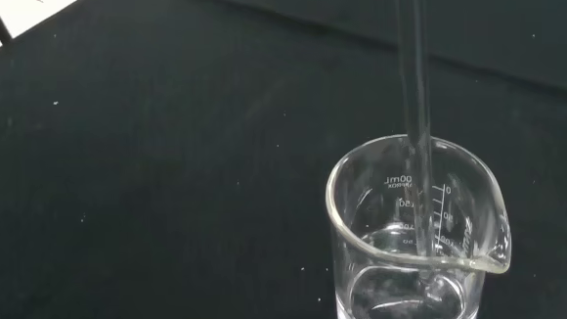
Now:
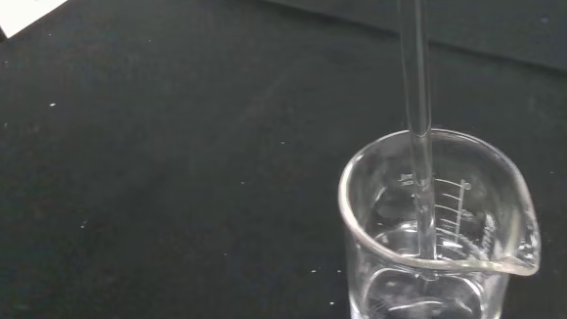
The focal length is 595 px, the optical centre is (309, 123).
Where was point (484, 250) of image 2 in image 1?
[463, 252]
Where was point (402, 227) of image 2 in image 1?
[387, 228]
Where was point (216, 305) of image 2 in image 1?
[208, 300]
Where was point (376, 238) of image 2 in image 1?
[363, 238]
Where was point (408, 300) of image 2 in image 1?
[391, 297]
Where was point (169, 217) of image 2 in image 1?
[165, 215]
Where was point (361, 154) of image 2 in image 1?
[346, 157]
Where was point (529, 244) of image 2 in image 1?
[502, 245]
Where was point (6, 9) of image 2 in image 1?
[10, 8]
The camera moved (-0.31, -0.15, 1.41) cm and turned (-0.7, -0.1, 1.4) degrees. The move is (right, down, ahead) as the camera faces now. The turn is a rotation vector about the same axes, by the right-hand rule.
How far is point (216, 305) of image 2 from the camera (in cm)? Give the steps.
Same point in image 1: (208, 300)
Lens distortion: small
Corrected for the turn = (208, 300) rotated by (0.7, 0.1, -1.4) degrees = (214, 294)
Shift in y = 294 − 305 = -11 px
Pixels from centre = 294 − 123 = 171 px
Depth = (focal length × move down − pixels from centre × move ahead) ÷ shift = (595 × (-0.15) − 171 × 1.41) ÷ (-11) = (-89.25 − 241.11) ÷ (-11) = -330.36 ÷ (-11) = 30.0 cm
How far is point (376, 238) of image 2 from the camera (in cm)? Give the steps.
Same point in image 1: (363, 238)
Lens distortion: small
Corrected for the turn = (363, 238) rotated by (0.7, 0.1, -1.4) degrees = (367, 229)
Shift in x = 367 − 376 = -9 px, too small to triangulate
Estimated depth ≈ 27.0 cm
